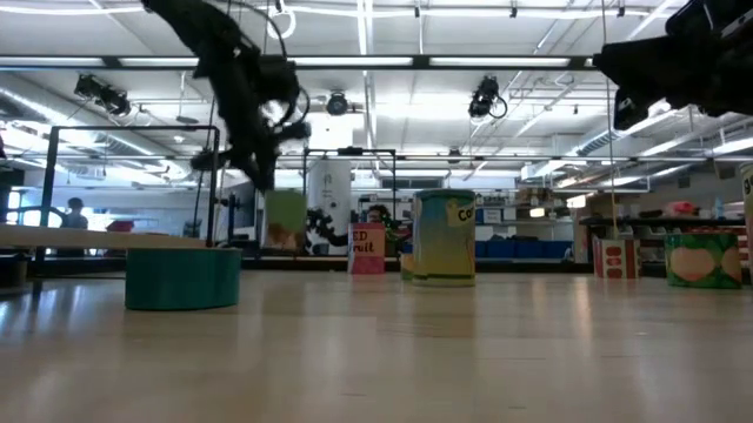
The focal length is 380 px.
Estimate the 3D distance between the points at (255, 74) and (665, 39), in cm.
51.3
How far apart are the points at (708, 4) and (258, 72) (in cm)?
55.2
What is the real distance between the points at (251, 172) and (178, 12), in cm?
23.2
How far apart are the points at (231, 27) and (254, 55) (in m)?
0.05
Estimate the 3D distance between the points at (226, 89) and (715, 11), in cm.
57.5
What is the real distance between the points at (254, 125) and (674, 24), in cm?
52.8
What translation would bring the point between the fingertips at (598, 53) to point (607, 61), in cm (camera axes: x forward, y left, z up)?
0.6, -1.3, -0.6
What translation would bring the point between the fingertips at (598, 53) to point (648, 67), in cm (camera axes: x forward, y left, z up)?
-2.4, -3.4, -2.3
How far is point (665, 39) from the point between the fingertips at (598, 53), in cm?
5.6
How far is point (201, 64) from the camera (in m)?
0.54
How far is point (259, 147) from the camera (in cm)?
57.7
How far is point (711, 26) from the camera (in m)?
0.38
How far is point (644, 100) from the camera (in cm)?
40.1
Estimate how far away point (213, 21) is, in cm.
53.2
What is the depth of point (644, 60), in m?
0.36
